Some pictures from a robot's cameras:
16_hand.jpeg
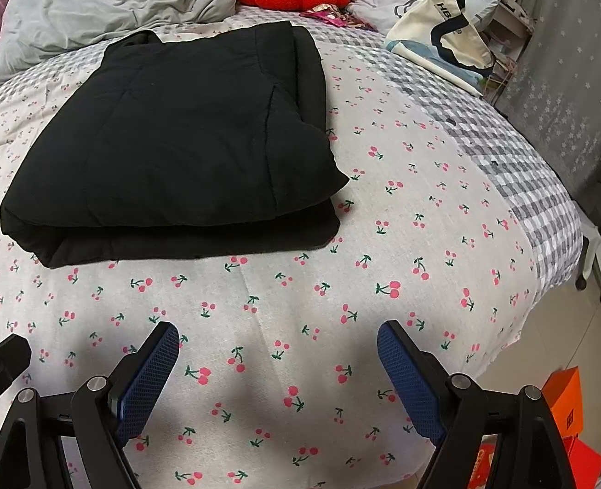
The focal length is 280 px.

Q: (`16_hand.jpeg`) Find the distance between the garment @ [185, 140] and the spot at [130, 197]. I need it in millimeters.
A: 56
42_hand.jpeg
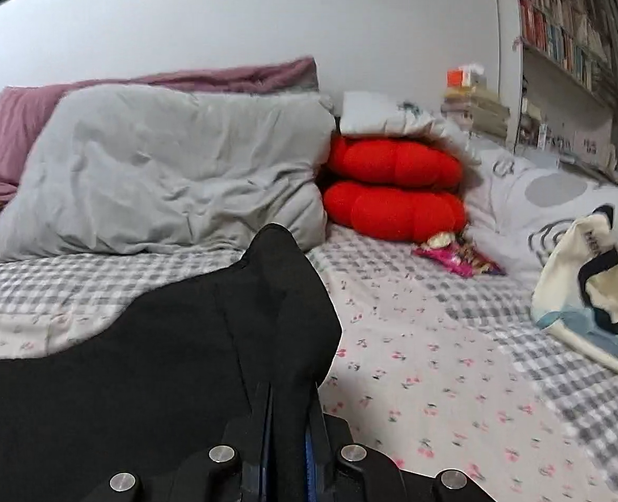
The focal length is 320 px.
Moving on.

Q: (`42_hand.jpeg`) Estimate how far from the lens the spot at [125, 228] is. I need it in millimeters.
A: 542
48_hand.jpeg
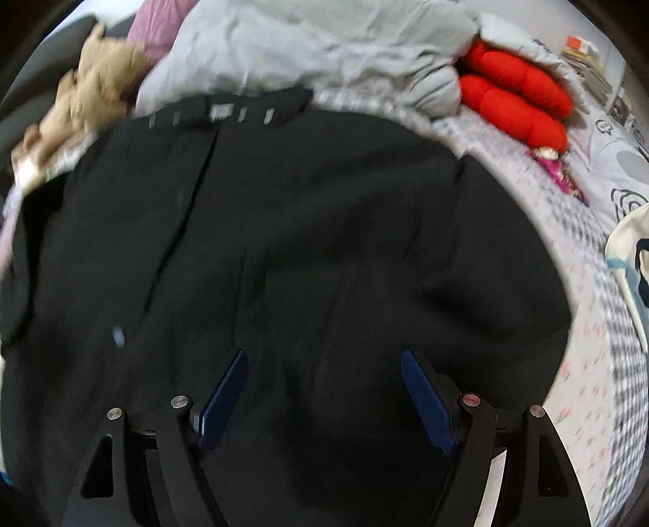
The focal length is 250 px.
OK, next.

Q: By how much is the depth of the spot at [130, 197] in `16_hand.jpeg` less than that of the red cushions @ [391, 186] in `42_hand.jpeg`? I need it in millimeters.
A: 576
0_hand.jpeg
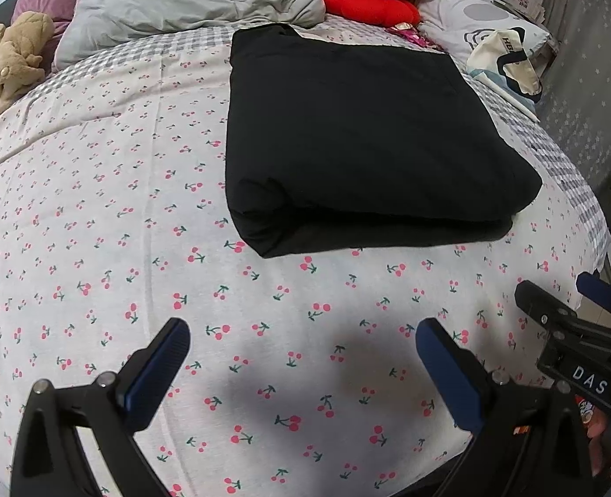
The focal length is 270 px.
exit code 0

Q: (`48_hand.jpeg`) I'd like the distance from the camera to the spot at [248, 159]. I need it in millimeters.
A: 238
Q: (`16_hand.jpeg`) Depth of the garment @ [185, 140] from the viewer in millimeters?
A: 177
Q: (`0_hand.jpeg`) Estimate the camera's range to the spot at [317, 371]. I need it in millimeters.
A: 180
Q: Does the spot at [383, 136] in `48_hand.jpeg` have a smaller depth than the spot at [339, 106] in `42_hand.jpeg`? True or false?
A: true
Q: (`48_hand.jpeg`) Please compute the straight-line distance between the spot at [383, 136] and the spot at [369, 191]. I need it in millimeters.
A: 92
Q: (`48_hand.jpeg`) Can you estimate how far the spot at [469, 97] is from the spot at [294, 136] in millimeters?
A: 529
